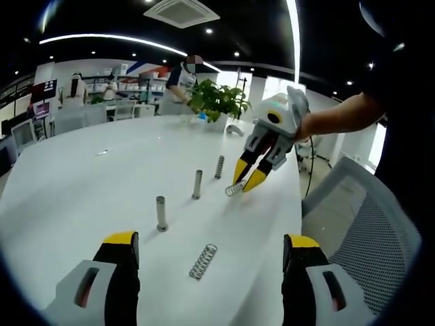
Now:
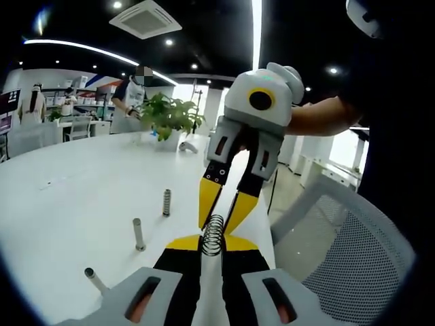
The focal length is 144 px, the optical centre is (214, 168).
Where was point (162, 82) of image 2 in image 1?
[205, 69]
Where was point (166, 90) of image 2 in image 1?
[211, 76]
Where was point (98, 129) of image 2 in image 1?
[142, 112]
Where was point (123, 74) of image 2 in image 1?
[164, 61]
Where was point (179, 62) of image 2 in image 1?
[221, 50]
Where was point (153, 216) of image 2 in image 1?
[205, 178]
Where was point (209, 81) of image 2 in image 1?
[252, 69]
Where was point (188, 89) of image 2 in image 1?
[232, 76]
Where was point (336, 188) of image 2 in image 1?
[358, 170]
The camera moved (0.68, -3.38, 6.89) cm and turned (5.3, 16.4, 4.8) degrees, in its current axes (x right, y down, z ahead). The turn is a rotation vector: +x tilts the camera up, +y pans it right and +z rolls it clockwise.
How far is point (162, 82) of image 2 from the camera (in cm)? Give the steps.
Same point in image 1: (205, 69)
Lens distortion: too large to triangulate
Depth ≈ 485.2 cm
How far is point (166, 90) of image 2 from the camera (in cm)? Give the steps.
Same point in image 1: (211, 76)
Lens distortion: too large to triangulate
Depth ≈ 499.6 cm
